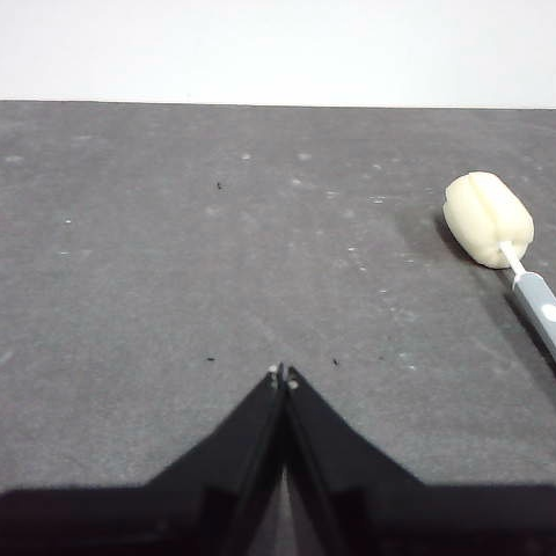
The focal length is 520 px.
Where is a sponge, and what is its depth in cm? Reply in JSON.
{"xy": [484, 214], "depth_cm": 39.1}
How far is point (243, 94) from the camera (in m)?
0.723
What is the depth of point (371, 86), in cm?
72.7
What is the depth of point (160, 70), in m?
0.700
